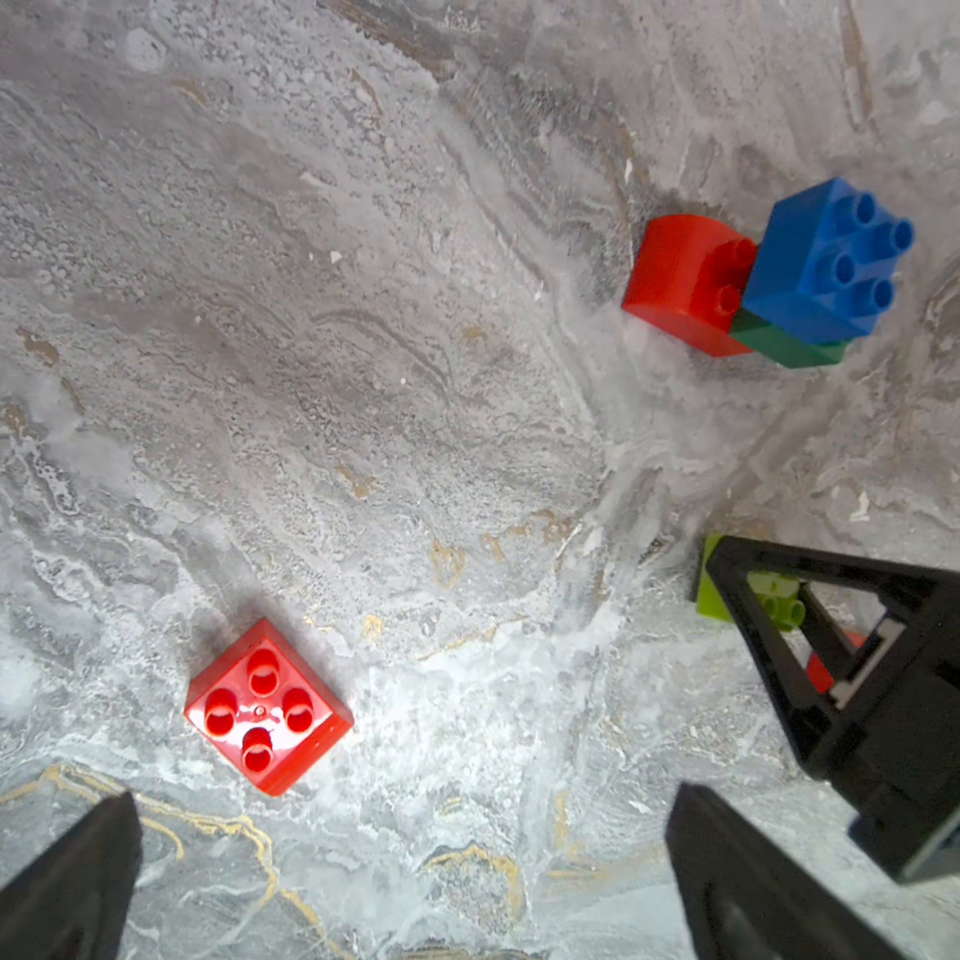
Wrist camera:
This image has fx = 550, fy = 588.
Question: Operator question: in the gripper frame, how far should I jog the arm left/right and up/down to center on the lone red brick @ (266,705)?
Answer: left: 0.041 m / down: 0.036 m

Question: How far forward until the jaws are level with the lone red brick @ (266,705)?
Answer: 0.058 m

